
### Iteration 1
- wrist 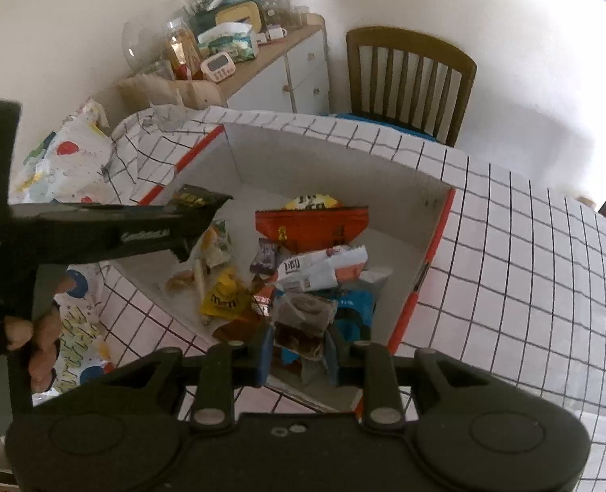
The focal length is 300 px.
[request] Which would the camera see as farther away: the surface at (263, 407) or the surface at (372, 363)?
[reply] surface at (263, 407)
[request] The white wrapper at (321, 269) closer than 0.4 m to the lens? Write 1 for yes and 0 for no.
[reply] 1
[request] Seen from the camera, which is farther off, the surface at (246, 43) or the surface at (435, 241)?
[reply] surface at (246, 43)
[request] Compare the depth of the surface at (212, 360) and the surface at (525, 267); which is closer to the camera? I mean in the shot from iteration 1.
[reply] surface at (212, 360)

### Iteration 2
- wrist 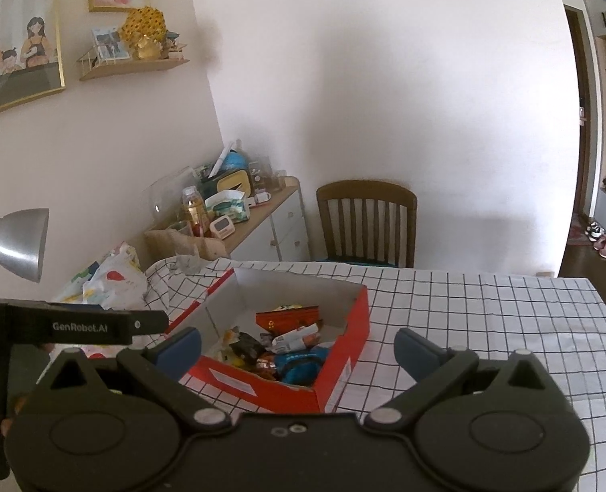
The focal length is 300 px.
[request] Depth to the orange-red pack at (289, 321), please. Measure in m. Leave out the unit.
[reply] 0.464
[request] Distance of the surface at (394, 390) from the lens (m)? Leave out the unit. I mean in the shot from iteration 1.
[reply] 0.065
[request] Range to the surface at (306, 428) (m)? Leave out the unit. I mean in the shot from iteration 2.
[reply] 0.053
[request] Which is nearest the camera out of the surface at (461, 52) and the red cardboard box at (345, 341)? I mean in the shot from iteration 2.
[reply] red cardboard box at (345, 341)
